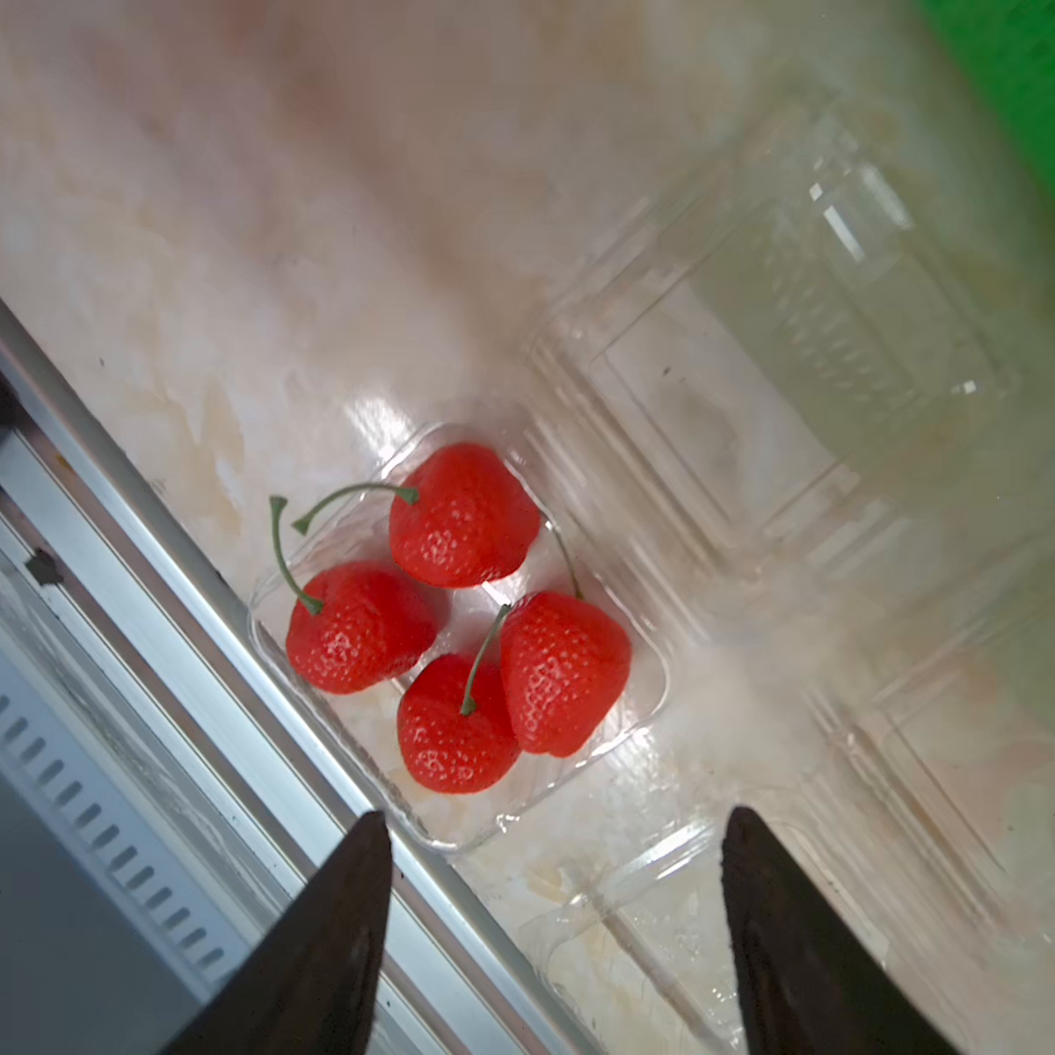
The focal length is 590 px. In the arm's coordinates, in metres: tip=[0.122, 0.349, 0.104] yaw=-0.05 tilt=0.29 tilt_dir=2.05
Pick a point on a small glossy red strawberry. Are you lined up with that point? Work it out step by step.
Small glossy red strawberry: pixel (567, 650)
Where the gripper would land: (584, 666)
Error right in the picture ~ -0.005 m
Error up in the picture ~ 0.004 m
Picture right, in the arm's axes = (cos(yaw), sin(yaw)) = (cos(-0.05), sin(-0.05)) = (0.999, -0.050)
Picture up, in the arm's axes = (-sin(yaw), cos(yaw)) = (0.050, 0.999)
Move = error right * picture right + error up * picture up = -0.005 * (0.999, -0.050) + 0.004 * (0.050, 0.999) = (-0.005, 0.004) m
Goal = tip + move = (0.122, 0.349) + (-0.005, 0.004) = (0.117, 0.353) m
Length of the move = sqrt((-0.005)**2 + 0.004**2) = 0.006 m
Lined up (within 0.02 m)? 0.006 < 0.02, so yes
